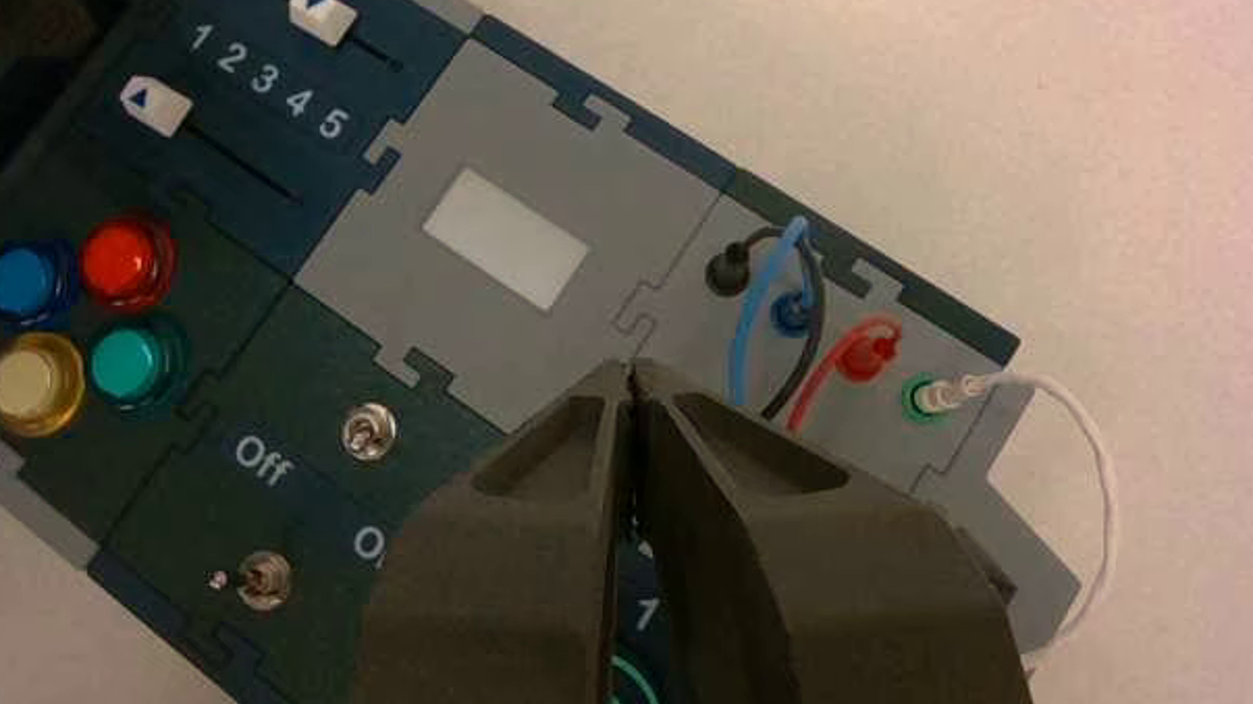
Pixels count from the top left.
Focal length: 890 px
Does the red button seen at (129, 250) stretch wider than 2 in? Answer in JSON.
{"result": false}
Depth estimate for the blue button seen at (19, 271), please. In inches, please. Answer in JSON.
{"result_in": 11.1}
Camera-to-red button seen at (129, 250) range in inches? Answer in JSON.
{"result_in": 11.0}
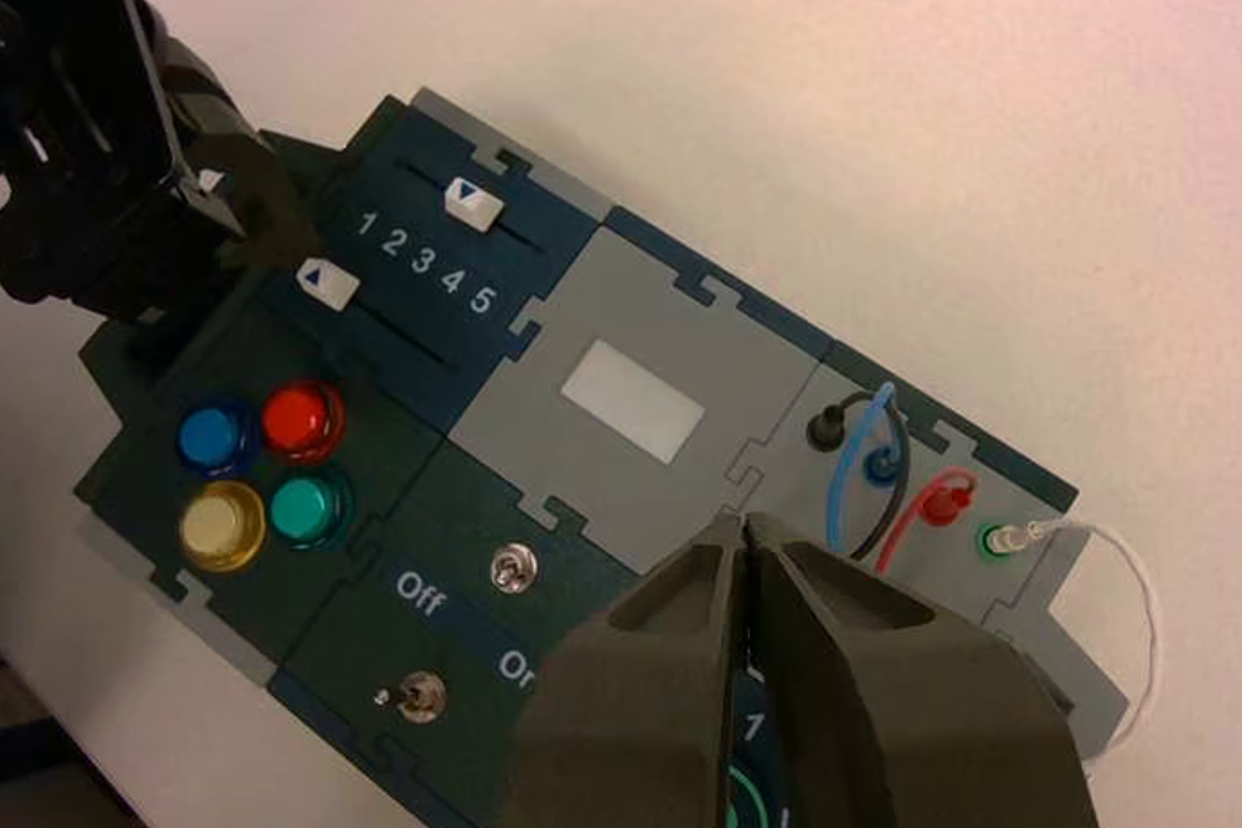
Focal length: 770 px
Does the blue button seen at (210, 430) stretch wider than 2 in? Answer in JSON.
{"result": false}
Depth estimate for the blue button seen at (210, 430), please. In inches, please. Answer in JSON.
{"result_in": 11.0}
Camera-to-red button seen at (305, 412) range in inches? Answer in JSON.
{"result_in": 10.9}
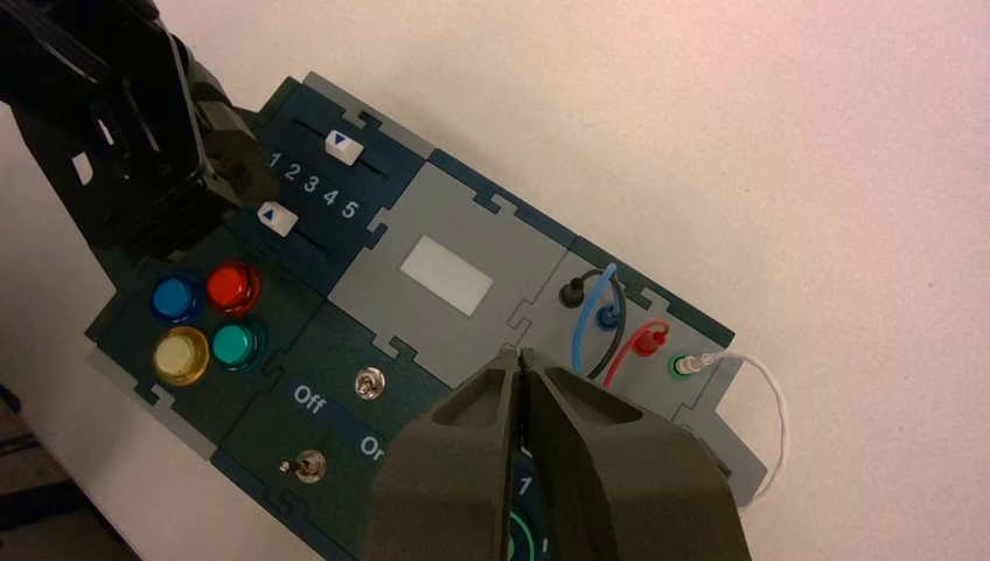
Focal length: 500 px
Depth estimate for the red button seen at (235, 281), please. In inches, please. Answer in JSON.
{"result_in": 10.9}
